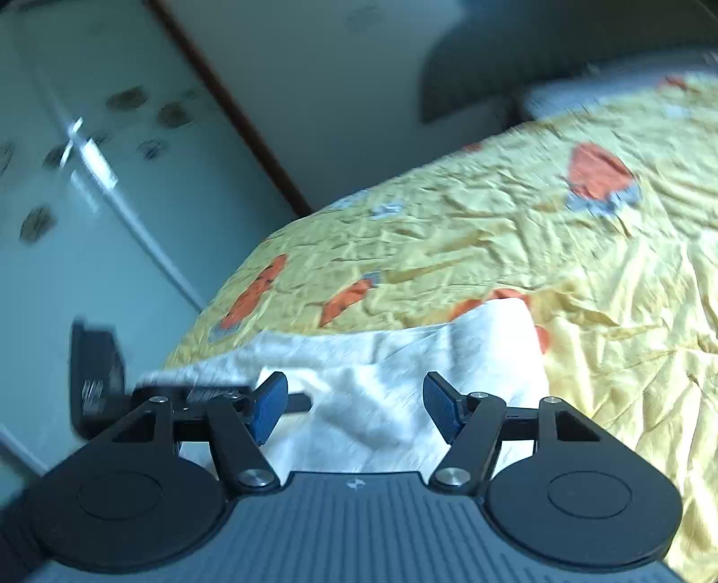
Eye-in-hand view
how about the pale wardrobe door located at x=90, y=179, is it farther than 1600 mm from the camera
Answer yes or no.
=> no
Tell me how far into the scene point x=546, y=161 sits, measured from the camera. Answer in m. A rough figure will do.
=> It's 0.41 m away.
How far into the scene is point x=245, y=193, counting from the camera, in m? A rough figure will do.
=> Roughly 1.39 m from the viewpoint.
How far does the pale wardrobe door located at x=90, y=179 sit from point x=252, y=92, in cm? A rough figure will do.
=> Straight line: 88 cm.
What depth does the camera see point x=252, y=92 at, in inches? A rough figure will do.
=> It's about 52 in away.
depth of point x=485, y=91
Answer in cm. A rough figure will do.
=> That's 104 cm.
